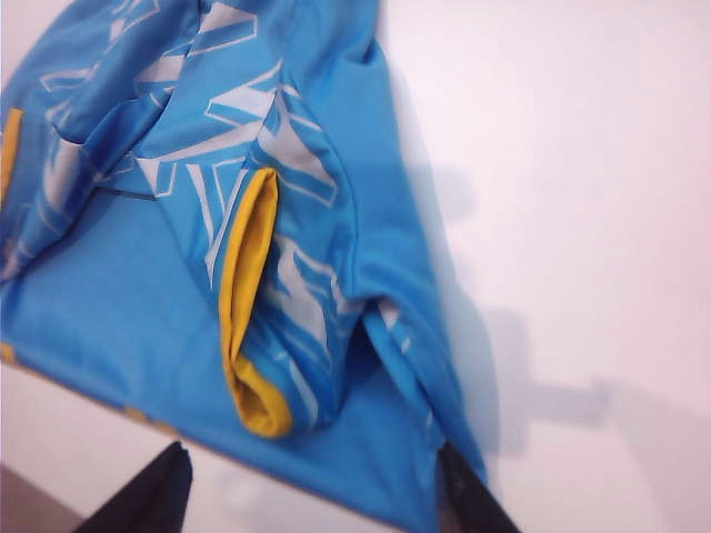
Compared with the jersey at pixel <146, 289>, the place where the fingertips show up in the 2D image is lower.
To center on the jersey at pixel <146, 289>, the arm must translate left.
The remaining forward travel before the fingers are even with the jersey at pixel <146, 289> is 20 centimetres.
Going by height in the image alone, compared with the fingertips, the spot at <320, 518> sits lower.
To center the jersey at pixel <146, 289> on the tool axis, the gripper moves 13 centimetres to the left and 10 centimetres down.
